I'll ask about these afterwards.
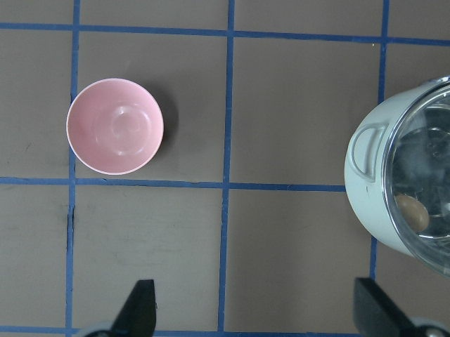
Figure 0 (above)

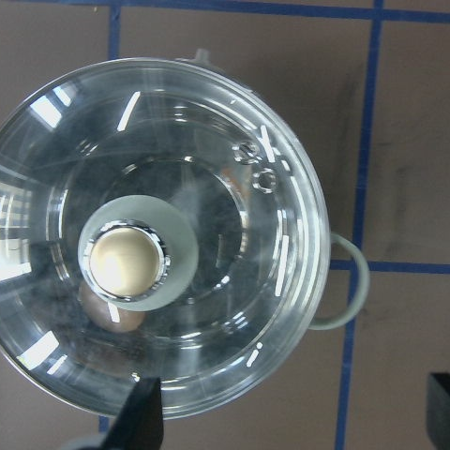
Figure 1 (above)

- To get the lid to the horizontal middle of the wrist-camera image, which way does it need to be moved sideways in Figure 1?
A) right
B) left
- A
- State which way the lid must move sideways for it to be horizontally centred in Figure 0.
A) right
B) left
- B
